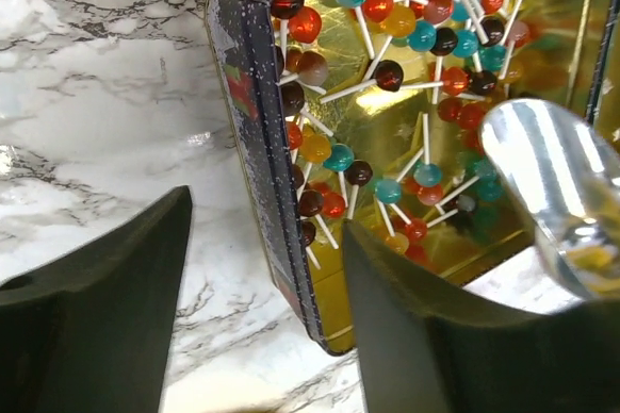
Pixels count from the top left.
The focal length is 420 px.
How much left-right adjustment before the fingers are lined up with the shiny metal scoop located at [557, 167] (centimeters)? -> From here, 14.1 cm right.
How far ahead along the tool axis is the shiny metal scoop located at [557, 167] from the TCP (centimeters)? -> 5.2 cm along the approach axis.
